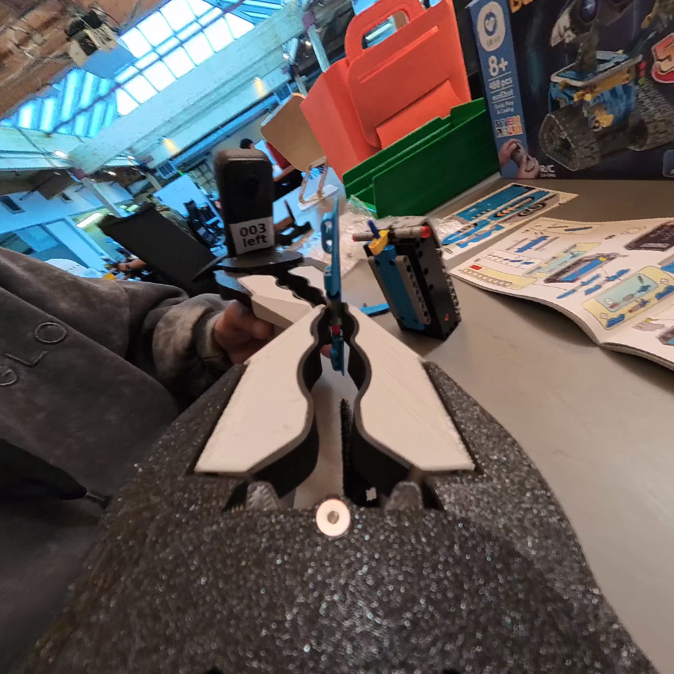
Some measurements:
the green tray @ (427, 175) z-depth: 47.9 cm
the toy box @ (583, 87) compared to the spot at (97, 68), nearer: the toy box @ (583, 87)
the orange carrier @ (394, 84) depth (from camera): 57.8 cm
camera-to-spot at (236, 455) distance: 6.6 cm
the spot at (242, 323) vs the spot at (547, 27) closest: the spot at (242, 323)
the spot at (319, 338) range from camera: 12.3 cm
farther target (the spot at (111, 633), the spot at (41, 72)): the spot at (41, 72)
